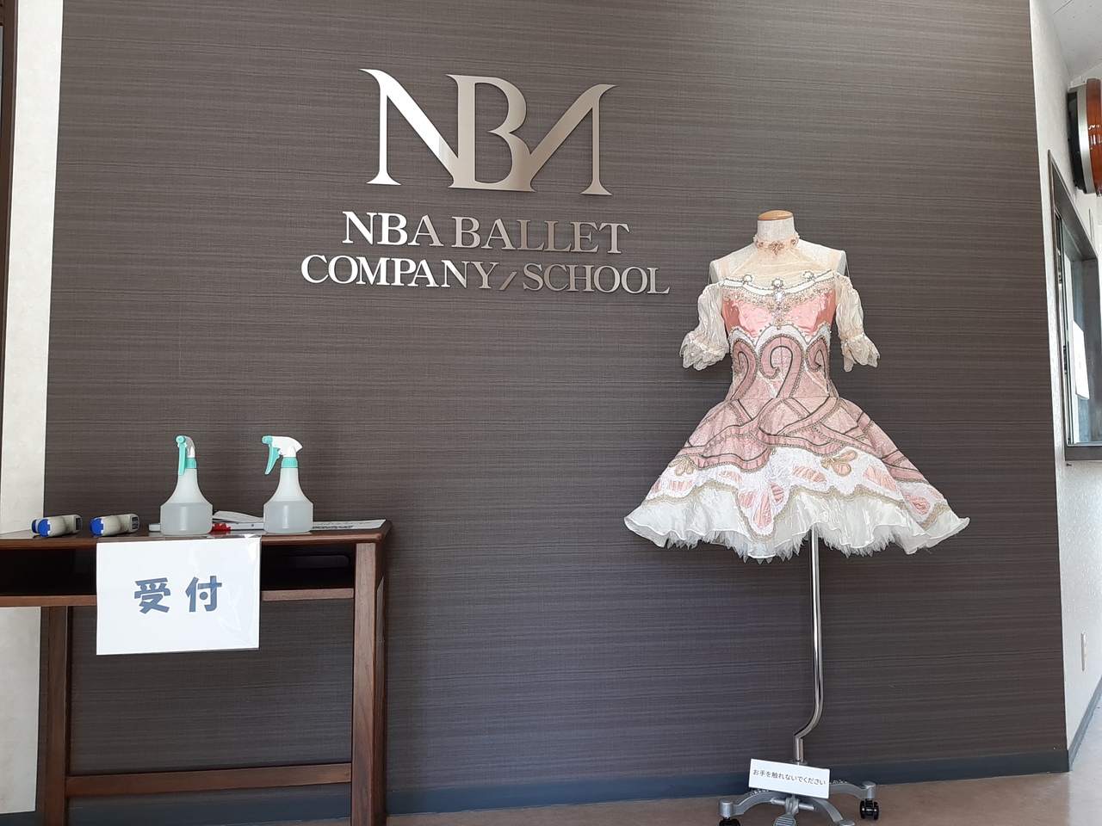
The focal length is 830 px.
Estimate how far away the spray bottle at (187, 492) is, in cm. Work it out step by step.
Opposite edges: (185, 435), (184, 535)
Actual span ≈ 20.2 cm
Apparent span = sqrt((185 - 184)^2 + (535 - 435)^2) = 100 px
Depth = focal length * actual span / apparent span = 830 * 20.2 / 100 = 167.7 cm
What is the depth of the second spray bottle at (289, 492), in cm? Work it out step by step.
Opposite edges: (286, 436), (288, 533)
Actual span ≈ 20.1 cm
Apparent span = sqrt((288 - 286)^2 + (533 - 436)^2) = 97 px
Depth = focal length * actual span / apparent span = 830 * 20.1 / 97 = 172.0 cm
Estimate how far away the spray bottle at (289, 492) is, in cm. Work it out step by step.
Opposite edges: (286, 436), (288, 533)
Actual span ≈ 20.2 cm
Apparent span = sqrt((288 - 286)^2 + (533 - 436)^2) = 97 px
Depth = focal length * actual span / apparent span = 830 * 20.2 / 97 = 172.8 cm
